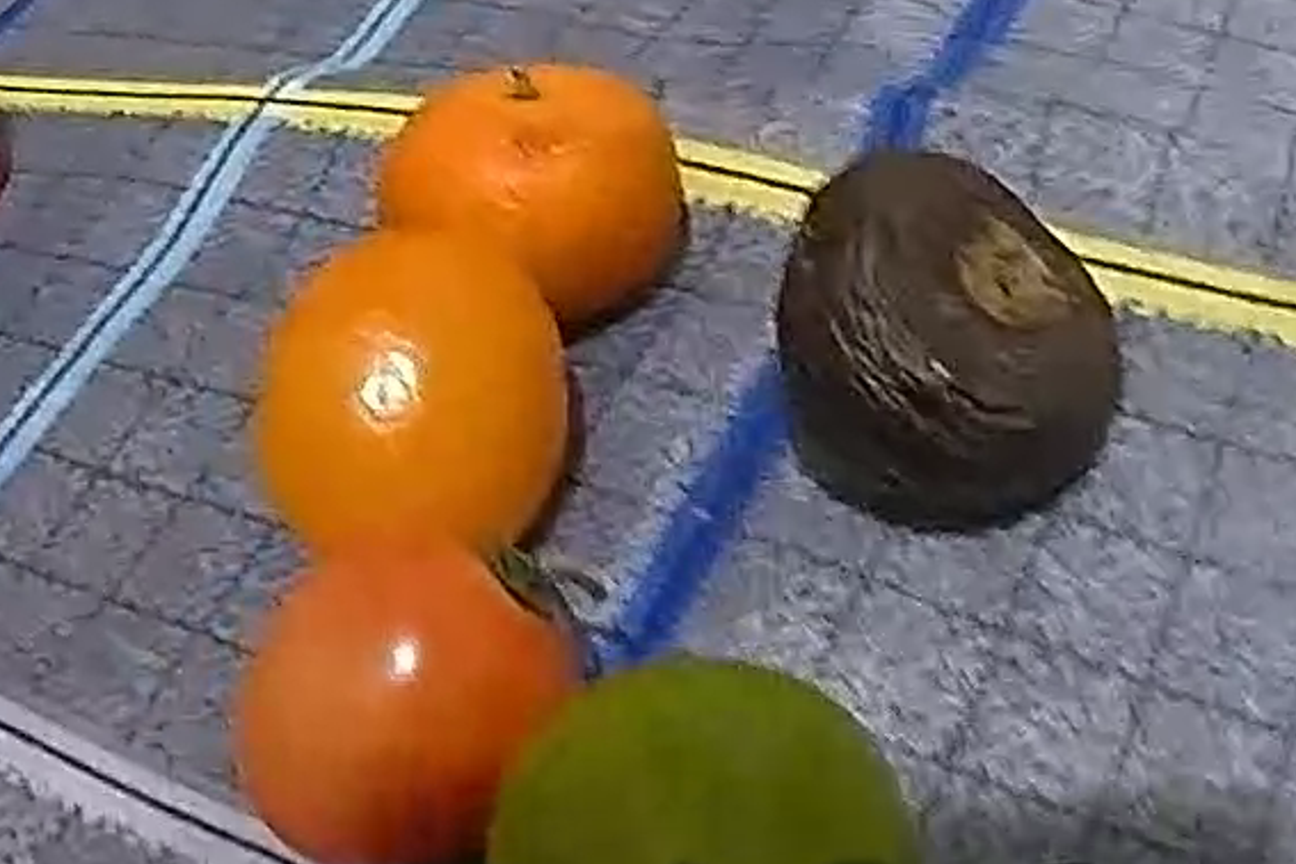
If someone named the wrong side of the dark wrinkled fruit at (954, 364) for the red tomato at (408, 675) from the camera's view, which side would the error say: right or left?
right
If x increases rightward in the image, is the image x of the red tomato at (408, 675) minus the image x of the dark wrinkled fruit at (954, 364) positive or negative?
negative
